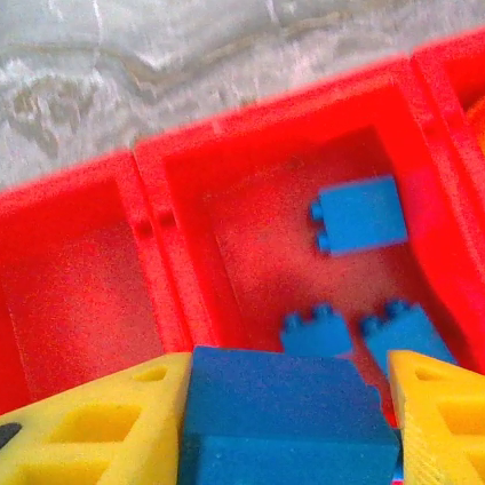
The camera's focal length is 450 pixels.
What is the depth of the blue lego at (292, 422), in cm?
7.9
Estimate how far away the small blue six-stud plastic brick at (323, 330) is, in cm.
21.5
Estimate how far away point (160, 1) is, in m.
0.276
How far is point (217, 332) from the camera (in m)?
0.174
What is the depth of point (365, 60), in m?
0.268
